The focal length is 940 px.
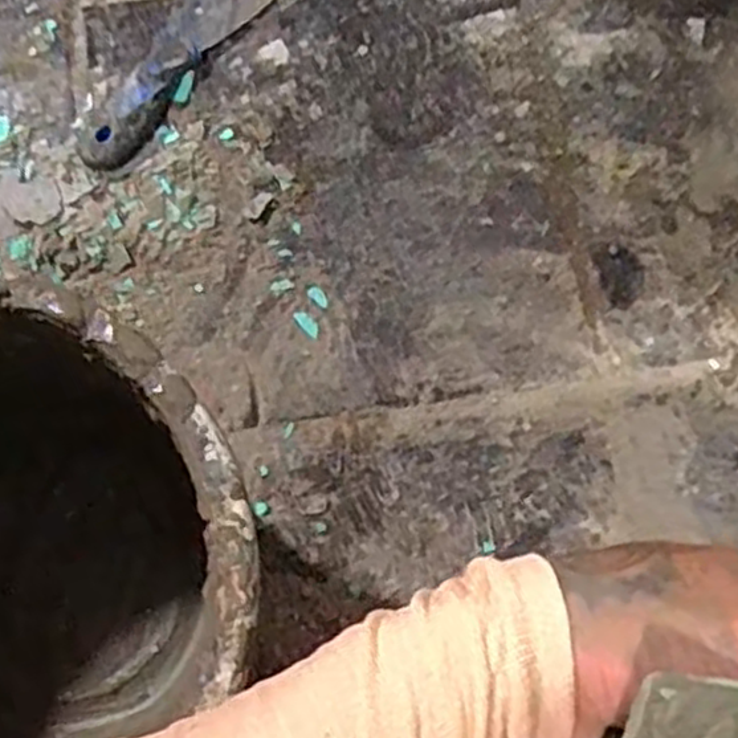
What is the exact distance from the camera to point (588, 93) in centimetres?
61.2

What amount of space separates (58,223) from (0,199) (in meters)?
0.044

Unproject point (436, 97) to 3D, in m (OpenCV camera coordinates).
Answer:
(0.044, -0.179, 0.609)

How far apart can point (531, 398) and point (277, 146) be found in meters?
0.227

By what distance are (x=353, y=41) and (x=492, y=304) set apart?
0.652 ft

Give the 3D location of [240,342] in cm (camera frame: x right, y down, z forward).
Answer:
(-7.9, -1.7, 57.8)

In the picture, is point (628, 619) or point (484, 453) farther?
point (484, 453)

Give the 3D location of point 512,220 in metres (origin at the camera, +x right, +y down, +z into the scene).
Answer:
(0.091, -0.095, 0.597)

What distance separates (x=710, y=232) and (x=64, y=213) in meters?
0.408

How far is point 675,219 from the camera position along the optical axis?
0.602 meters

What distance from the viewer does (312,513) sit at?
56.5 cm

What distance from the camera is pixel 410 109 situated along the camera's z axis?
1.989ft

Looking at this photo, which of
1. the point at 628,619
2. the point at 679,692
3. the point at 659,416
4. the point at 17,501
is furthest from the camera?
the point at 659,416

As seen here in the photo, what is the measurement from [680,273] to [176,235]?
0.318 m

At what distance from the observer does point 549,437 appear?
0.579 metres

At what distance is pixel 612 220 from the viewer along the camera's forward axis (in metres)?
0.600

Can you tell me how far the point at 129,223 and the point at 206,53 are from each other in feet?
0.409

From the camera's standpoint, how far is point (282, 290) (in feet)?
1.914

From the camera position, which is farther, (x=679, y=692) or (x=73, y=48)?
(x=73, y=48)

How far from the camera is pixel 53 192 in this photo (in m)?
0.581

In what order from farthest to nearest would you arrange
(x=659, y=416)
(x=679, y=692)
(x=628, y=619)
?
(x=659, y=416) → (x=628, y=619) → (x=679, y=692)

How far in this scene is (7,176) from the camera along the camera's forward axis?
58.2 centimetres
